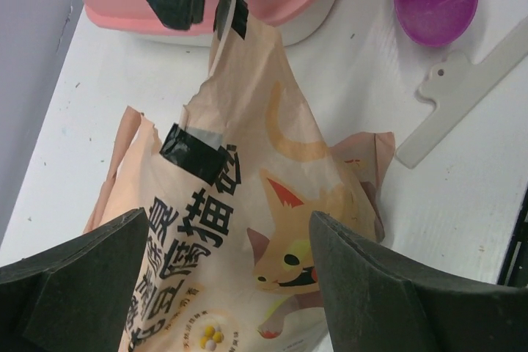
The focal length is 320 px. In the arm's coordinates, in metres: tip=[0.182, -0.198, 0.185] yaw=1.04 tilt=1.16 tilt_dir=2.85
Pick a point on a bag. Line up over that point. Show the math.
Bag: pixel (231, 185)
Where the gripper would land: (270, 222)
Error right in the picture ≈ -0.017 m
Error up in the picture ≈ 0.020 m
Picture right, in the arm's axes = (cos(yaw), sin(yaw)) = (cos(1.04), sin(1.04)) = (0.506, 0.862)
Picture up, in the arm's axes = (-sin(yaw), cos(yaw)) = (-0.862, 0.506)
Move = error right · picture right + error up · picture up = -0.017 · (0.506, 0.862) + 0.020 · (-0.862, 0.506) = (-0.026, -0.005) m
Target = tip + move = (0.182, -0.198) + (-0.026, -0.005) = (0.156, -0.203) m
Length of the move = √((-0.026)² + (-0.005)²) = 0.026 m
Lined up to begin with (within 0.02 m)? 0.026 ≥ 0.02, so no
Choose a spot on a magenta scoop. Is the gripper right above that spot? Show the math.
Magenta scoop: pixel (434, 20)
Where the gripper would land: (270, 222)
Error right in the picture ≈ 0.107 m
Error up in the picture ≈ 0.168 m
Picture right, in the arm's axes = (cos(yaw), sin(yaw)) = (cos(1.04), sin(1.04)) = (0.506, 0.862)
Picture up, in the arm's axes = (-sin(yaw), cos(yaw)) = (-0.862, 0.506)
Move = error right · picture right + error up · picture up = 0.107 · (0.506, 0.862) + 0.168 · (-0.862, 0.506) = (-0.091, 0.177) m
Target = tip + move = (0.182, -0.198) + (-0.091, 0.177) = (0.091, -0.021) m
Length of the move = √((-0.091)² + 0.177²) = 0.199 m
Lined up (within 0.02 m)? 0.199 ≥ 0.02, so no
